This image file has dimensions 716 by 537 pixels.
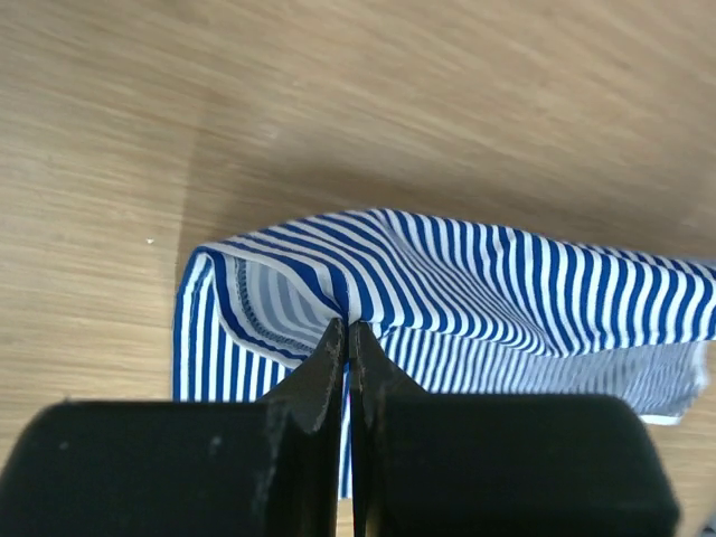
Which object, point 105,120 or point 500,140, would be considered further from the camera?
point 500,140

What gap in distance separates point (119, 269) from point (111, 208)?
3.7 cm

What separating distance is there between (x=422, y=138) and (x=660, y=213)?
25.2 centimetres

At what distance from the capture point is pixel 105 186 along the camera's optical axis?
0.796ft

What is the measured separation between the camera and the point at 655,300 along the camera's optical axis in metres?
0.324

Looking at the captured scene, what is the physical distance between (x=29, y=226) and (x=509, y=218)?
0.314 meters

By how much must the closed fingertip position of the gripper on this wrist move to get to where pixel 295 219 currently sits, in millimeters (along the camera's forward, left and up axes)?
(135, 37, 51)

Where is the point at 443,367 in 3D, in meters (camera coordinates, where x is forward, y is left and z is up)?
(0.349, -0.067, -0.077)

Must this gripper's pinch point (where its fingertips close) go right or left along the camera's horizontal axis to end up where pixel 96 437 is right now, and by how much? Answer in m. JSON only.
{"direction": "left", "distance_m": 0.016}

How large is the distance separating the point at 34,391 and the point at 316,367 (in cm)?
26.4

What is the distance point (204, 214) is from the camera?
0.870 feet

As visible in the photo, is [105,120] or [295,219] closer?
[105,120]

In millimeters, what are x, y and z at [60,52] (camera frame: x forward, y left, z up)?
(215, 148, 109)

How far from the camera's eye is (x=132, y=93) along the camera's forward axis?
23.1cm

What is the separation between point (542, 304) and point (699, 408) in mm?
388

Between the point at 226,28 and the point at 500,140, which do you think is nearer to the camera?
the point at 226,28

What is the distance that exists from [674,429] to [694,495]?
16.7 centimetres

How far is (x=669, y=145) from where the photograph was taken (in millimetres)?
366

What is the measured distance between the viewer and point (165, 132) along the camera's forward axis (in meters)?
0.243

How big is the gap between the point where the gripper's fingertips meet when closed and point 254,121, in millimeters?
161

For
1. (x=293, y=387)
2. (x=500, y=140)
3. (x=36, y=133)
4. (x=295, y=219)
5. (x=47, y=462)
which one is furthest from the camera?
(x=500, y=140)

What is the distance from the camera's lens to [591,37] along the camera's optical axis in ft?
1.005

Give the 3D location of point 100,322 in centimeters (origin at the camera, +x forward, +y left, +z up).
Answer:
(26.8, 15.9, -3.2)

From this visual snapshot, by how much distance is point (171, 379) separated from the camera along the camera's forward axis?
29.7 cm

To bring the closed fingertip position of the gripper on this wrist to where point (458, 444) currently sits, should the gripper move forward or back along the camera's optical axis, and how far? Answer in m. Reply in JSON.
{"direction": "back", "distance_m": 0.117}

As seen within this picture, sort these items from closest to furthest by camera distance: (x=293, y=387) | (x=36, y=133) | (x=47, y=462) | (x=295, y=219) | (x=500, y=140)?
(x=47, y=462) → (x=293, y=387) → (x=36, y=133) → (x=295, y=219) → (x=500, y=140)

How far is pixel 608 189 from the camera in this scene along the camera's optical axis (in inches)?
14.21
